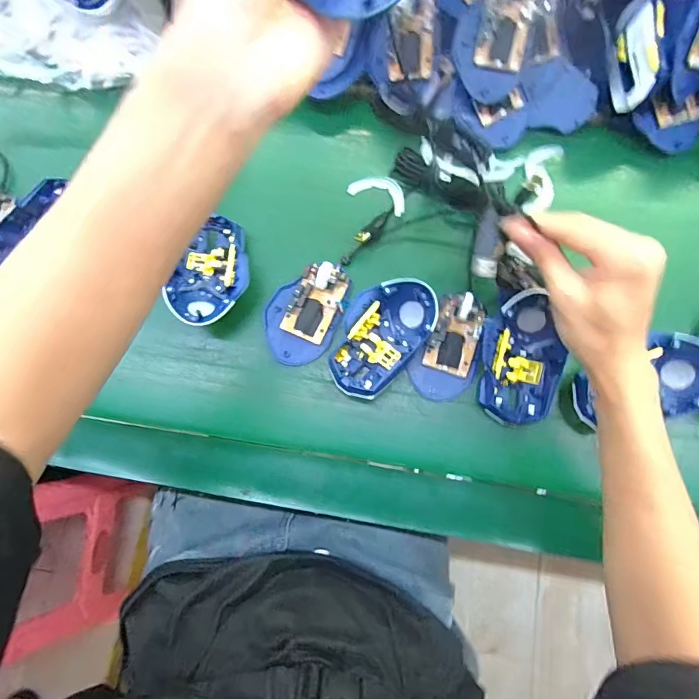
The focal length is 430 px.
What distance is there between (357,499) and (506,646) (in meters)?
0.908

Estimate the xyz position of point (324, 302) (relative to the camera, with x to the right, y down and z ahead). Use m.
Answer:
(-0.025, -0.047, 0.436)

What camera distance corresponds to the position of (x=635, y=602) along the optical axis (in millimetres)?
308

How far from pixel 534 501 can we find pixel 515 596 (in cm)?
81.0

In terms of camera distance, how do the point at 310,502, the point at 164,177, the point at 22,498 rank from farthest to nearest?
1. the point at 310,502
2. the point at 22,498
3. the point at 164,177

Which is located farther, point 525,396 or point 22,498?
point 525,396

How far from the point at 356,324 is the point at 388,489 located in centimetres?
15.8

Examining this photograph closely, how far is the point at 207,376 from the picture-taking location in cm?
43.5

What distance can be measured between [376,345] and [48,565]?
1.137 m

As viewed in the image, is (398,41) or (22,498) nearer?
(22,498)

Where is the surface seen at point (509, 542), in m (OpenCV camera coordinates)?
(0.145, 0.175, 0.394)

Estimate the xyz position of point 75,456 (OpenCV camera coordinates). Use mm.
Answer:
(-268, 105, 425)

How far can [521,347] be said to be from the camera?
418 mm

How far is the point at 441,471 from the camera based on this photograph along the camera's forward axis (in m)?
0.412

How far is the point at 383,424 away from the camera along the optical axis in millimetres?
422

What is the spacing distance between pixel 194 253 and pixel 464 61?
327 millimetres

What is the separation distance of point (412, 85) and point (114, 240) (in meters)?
0.382

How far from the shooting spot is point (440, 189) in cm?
44.7

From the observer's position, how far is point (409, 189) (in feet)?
1.536

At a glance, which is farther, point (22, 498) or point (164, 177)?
point (22, 498)

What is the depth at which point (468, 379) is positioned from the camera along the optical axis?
1.385 ft

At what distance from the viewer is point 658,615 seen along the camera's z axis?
0.971 feet

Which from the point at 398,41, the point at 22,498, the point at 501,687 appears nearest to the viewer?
the point at 22,498
